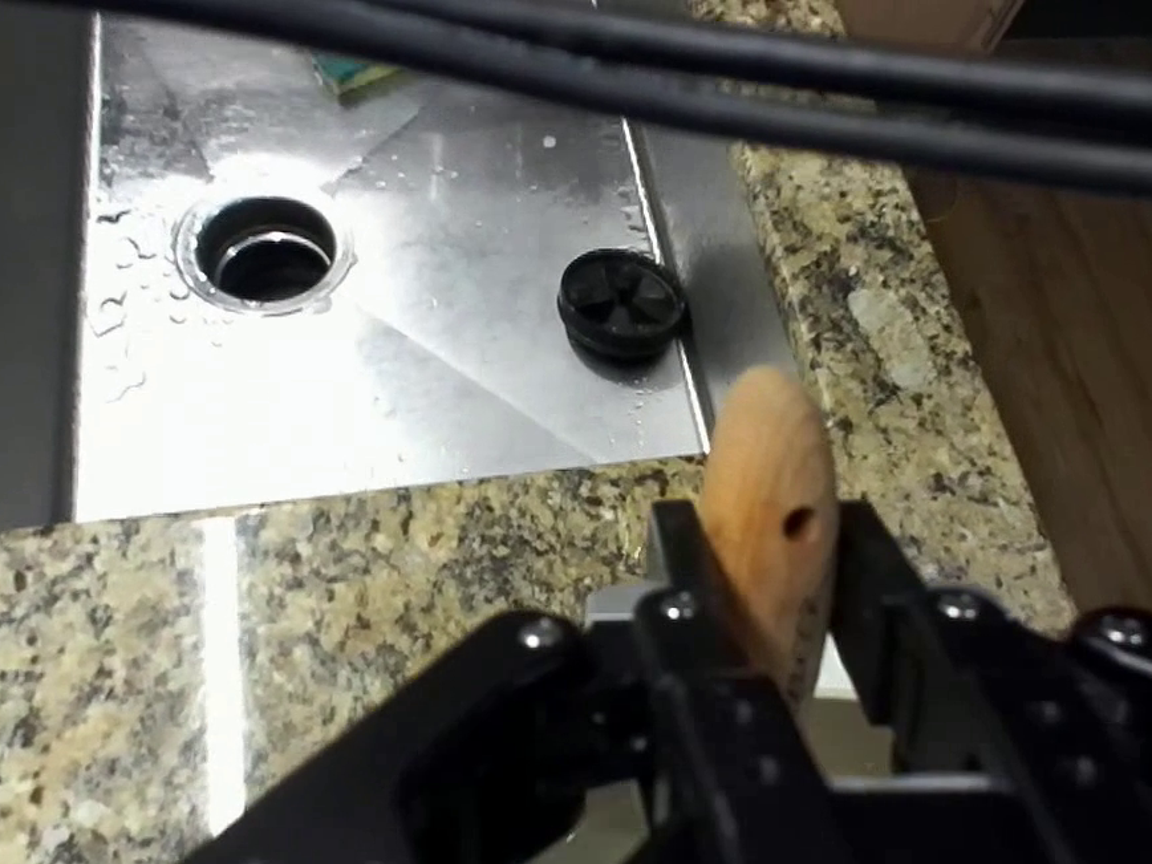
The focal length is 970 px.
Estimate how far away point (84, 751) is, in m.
0.359
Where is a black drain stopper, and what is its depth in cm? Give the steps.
Location: (620, 289)
Edge pixels: (558, 294), (686, 316)
Span in pixels = √((686 - 558)² + (316 - 294)²) = 130 px
Physical span ≈ 8.6 cm
Distance from the camera = focal length · physical span / span in pixels = 970 · 8.6 / 130 = 64.2 cm
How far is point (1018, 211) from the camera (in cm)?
175.0
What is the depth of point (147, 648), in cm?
37.8
